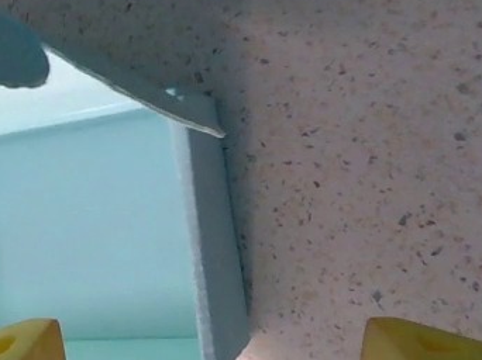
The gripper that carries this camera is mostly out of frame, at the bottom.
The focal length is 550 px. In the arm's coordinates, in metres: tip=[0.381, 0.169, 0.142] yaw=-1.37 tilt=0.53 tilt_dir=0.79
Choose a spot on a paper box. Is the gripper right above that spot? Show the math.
Paper box: pixel (47, 184)
Where the gripper would land: (313, 219)
Error right in the image ≈ -0.124 m
Error up in the image ≈ 0.010 m
Image right, in the arm's axes = (cos(yaw), sin(yaw)) = (cos(-1.37), sin(-1.37)) = (0.199, -0.980)
Image up, in the arm's axes = (-sin(yaw), cos(yaw)) = (0.980, 0.199)
Move = error right × image right + error up × image up = -0.124 × (0.199, -0.980) + 0.010 × (0.980, 0.199) = (-0.015, 0.124) m
New position = tip + move = (0.381, 0.169) + (-0.015, 0.124) = (0.366, 0.293) m
Distance to move = √((-0.015)² + 0.124²) = 0.125 m
Lined up (within 0.02 m)? 0.125 ≥ 0.02, so no
